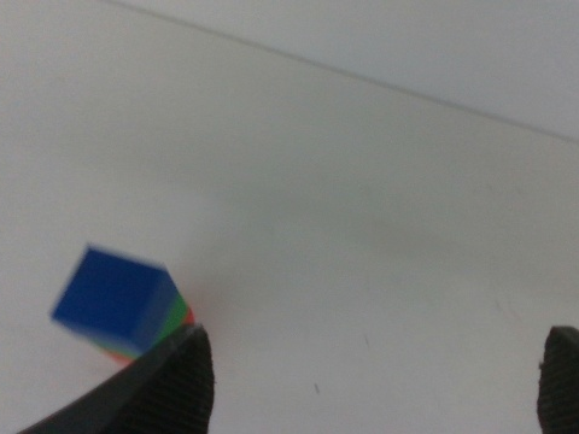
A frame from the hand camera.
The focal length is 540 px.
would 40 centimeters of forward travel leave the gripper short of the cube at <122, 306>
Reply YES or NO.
NO
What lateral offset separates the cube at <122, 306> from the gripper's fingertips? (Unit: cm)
13.8 left
